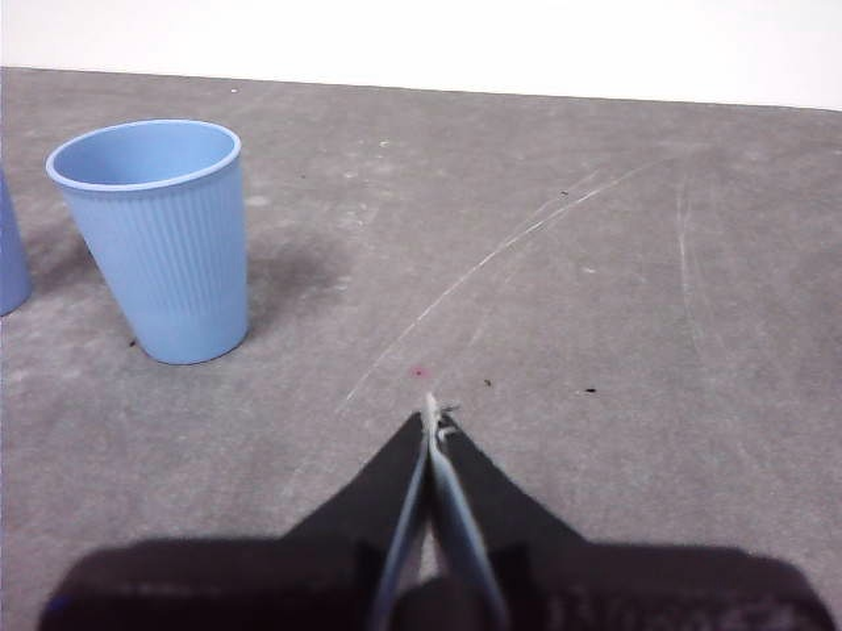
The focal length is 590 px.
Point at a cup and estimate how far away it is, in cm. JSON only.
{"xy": [159, 237], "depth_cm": 26.2}
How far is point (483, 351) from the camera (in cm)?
32.4
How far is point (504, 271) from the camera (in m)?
0.390
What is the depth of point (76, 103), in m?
0.640
